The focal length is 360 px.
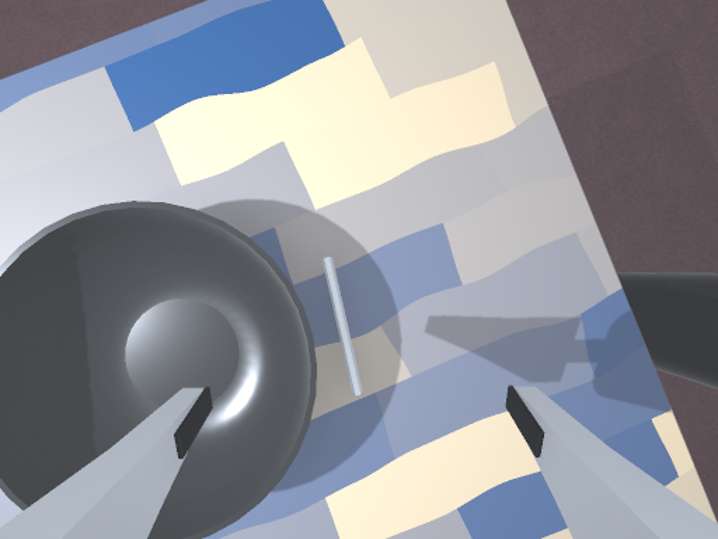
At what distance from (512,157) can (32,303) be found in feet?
0.902

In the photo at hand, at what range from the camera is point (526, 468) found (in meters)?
0.221

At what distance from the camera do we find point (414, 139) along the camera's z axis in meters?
0.218

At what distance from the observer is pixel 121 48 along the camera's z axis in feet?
0.691

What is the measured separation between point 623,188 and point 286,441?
4.129 ft

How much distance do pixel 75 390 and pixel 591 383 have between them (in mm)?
300

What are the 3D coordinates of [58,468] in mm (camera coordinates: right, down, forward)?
(-152, 100, 181)

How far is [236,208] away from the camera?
21.3 cm

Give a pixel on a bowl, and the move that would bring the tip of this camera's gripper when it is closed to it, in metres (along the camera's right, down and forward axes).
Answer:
(143,338), offset (-0.124, -0.002, 0.089)

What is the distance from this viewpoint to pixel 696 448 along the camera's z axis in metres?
1.083

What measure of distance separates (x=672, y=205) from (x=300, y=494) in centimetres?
134.3

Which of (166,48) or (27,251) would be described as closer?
(27,251)

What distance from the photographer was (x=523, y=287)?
220 mm

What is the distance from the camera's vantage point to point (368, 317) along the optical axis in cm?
21.7

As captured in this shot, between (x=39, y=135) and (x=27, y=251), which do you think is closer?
(x=27, y=251)

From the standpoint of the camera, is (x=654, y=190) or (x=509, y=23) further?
(x=654, y=190)

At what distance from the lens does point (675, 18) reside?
42.46 inches

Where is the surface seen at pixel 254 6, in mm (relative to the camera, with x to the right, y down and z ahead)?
(-62, -156, 214)
